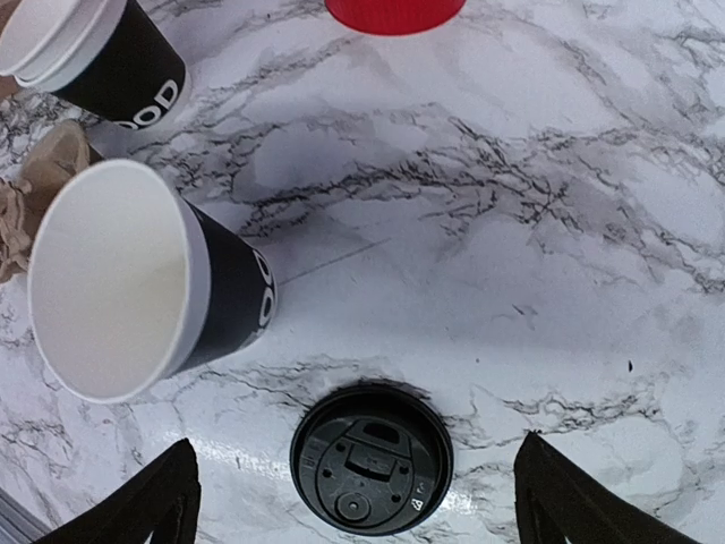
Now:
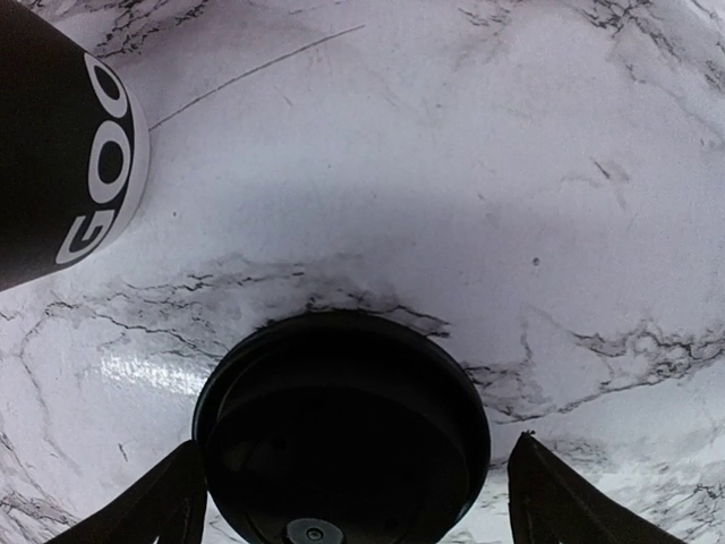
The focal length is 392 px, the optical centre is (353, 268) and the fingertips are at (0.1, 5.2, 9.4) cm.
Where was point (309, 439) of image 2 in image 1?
[355, 442]
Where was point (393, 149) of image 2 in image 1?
[404, 305]
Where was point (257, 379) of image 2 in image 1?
[332, 414]
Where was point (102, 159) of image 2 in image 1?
[265, 306]
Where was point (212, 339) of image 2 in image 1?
[307, 396]
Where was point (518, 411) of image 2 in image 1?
[471, 443]
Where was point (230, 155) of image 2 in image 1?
[322, 304]
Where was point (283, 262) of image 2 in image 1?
[348, 359]
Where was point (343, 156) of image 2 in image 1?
[379, 308]
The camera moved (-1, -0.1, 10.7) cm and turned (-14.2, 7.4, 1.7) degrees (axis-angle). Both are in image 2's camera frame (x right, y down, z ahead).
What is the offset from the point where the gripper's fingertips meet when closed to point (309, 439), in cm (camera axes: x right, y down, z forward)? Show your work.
Same point in image 1: (355, 442)
Lens distortion: too large to triangulate
Estimated depth: about 8.4 cm
Right of the camera: about -1.0 cm
Down from the camera: about 3.9 cm
Offset = (right, down, depth) - fingertips = (-1.0, 3.9, 8.4) - (0.1, 5.2, 9.4) = (-1.1, -1.3, -1.0) cm
If I closed now, would that point be between the fingertips? maybe
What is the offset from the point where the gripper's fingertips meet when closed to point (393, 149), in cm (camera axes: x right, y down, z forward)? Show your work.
Same point in image 1: (404, 305)
Lens distortion: too large to triangulate
Estimated depth: about 9.8 cm
Right of the camera = (x - centre x) * depth / focal length = (393 - 353) * 9.8 / 392 = 1.0 cm
Down from the camera = (y - centre y) * depth / focal length = (149 - 268) * 9.8 / 392 = -3.0 cm
Offset = (right, down, depth) - fingertips = (1.0, -3.0, 9.8) - (0.1, 5.2, 9.4) = (0.9, -8.2, 0.4) cm
If I closed now, would that point be between the fingertips? no
